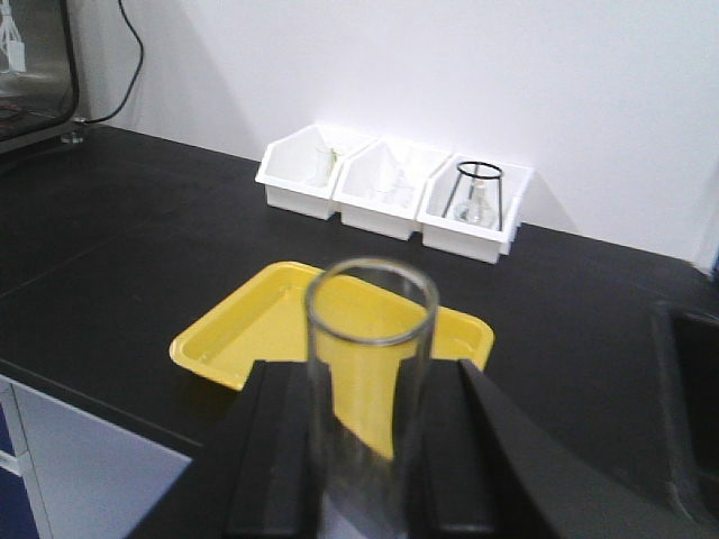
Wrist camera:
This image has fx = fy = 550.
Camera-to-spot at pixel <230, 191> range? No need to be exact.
1135 mm
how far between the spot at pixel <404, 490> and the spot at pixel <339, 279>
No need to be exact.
42 mm
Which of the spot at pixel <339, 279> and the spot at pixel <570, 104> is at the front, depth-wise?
The spot at pixel <339, 279>
